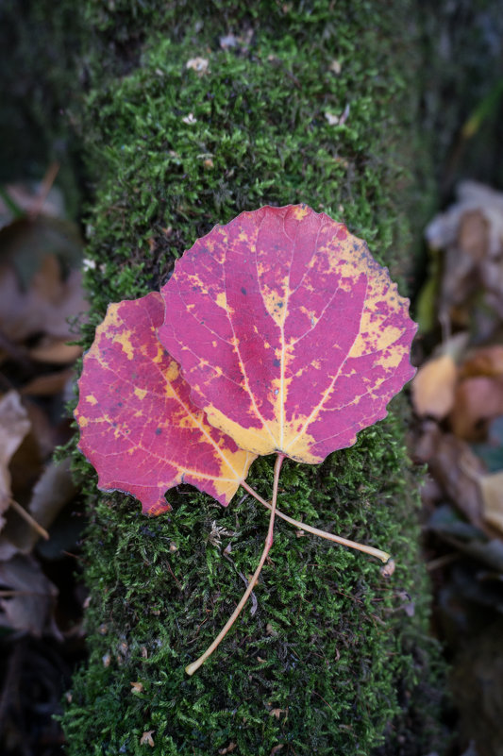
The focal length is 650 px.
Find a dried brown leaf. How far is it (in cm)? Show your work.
Position in the image: (435, 387)
Edge pixels: (427, 414), (444, 354)
Span in the image = √((444 - 427)² + (414 - 354)²) = 62 px
Physical span ≈ 1.7 cm
Distance = focal length · physical span / span in the image = 650 · 1.7 / 62 = 17.8 cm
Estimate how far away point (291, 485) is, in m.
0.107
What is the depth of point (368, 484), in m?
0.112
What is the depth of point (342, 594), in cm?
10.7
